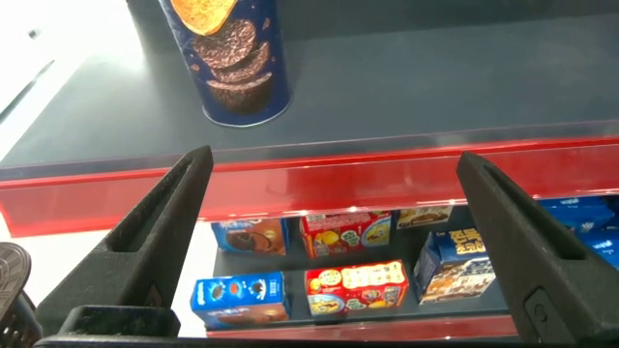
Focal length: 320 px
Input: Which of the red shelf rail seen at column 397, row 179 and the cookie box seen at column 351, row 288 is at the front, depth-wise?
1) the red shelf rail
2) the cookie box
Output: 1)
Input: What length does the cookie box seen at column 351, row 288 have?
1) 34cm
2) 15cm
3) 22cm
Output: 2)
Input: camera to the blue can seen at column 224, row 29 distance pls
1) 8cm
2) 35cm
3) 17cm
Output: 3)
